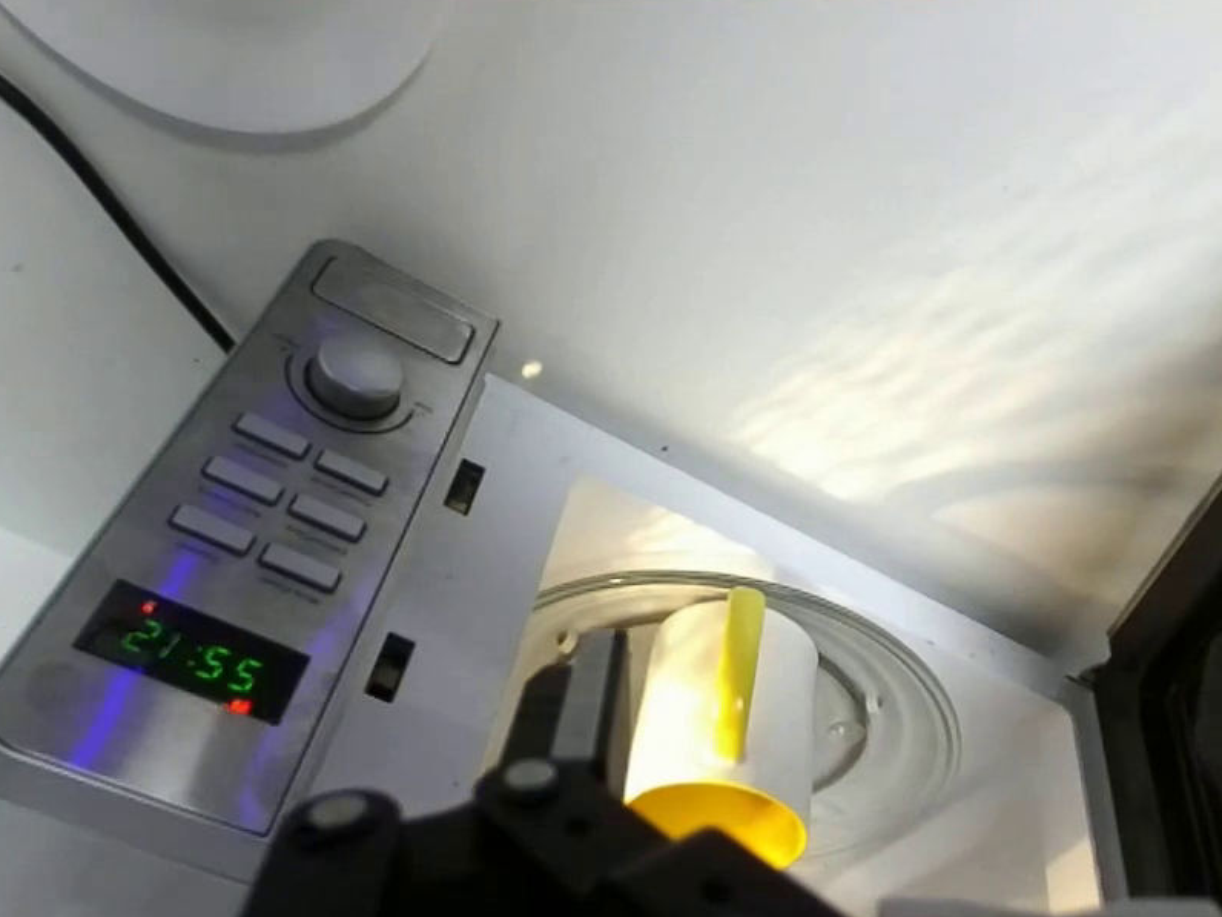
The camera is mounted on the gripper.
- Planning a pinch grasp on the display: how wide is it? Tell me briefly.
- Maybe 23 millimetres.
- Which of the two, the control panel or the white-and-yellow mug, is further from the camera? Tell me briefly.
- Farther: the white-and-yellow mug
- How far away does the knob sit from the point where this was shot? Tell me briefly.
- I'd say 363 millimetres.
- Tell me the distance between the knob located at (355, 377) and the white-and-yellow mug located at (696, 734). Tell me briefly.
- About 194 millimetres, straight-line.
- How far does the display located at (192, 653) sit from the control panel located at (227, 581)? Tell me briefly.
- They're about 25 millimetres apart.
